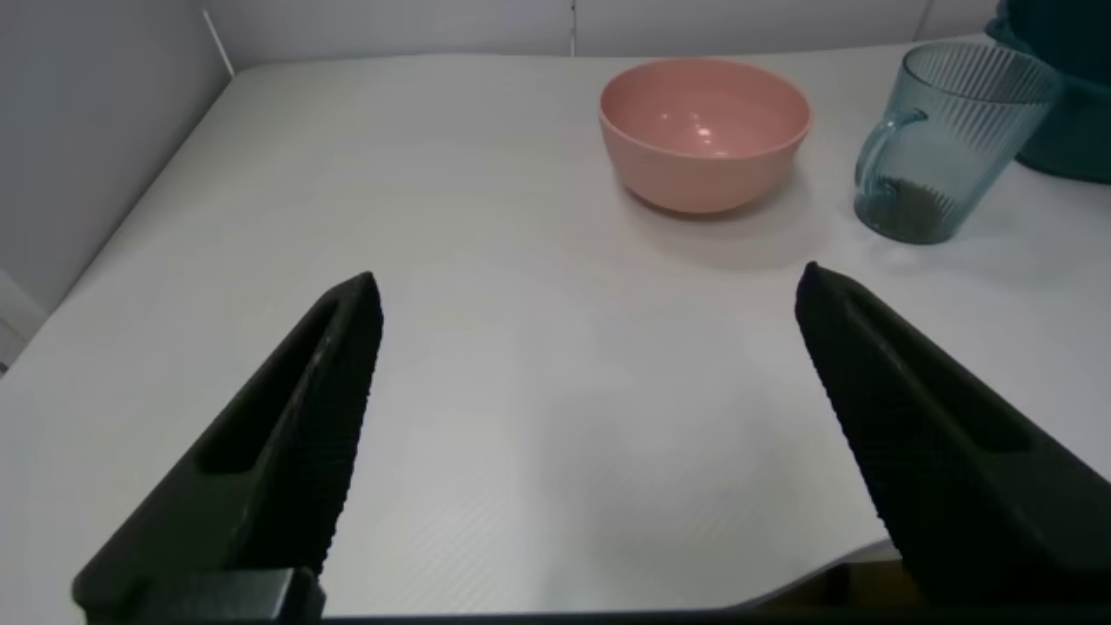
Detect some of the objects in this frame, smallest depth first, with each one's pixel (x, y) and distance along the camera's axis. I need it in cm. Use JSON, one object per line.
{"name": "clear glass mug", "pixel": [957, 113], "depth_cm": 31.1}
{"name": "pink bowl", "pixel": [696, 136], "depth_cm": 44.6}

